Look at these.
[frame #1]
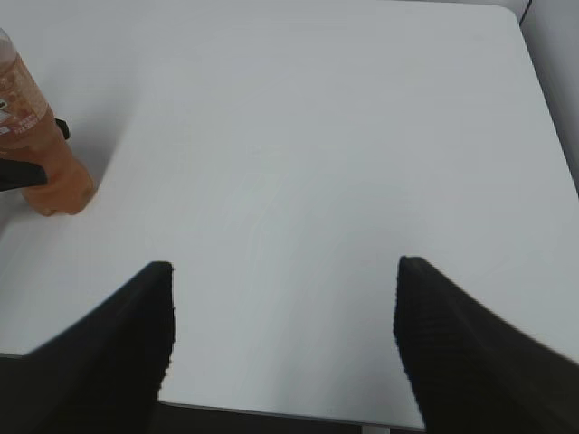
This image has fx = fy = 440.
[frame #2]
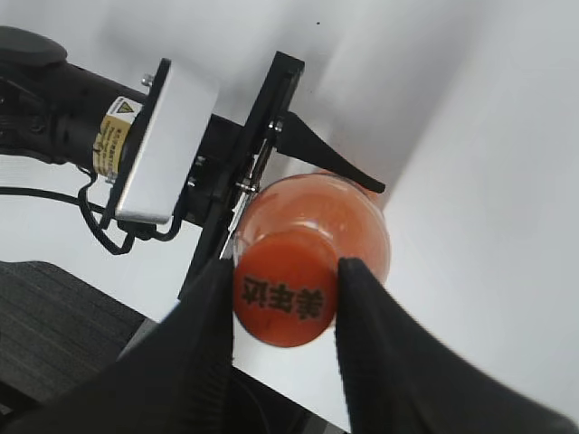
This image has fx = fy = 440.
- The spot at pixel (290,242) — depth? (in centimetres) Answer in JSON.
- {"value_cm": 11.4}
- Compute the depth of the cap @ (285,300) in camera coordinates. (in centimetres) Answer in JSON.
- {"value_cm": 11.3}
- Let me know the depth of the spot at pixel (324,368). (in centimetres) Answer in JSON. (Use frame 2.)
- {"value_cm": 36.2}
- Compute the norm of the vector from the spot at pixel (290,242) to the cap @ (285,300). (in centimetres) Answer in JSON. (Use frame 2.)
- {"value_cm": 1.5}
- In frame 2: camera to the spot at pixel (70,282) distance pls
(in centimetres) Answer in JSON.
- {"value_cm": 126.0}
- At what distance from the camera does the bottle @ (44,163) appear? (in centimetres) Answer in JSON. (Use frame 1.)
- {"value_cm": 40.5}
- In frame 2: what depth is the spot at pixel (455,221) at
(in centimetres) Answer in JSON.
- {"value_cm": 33.3}
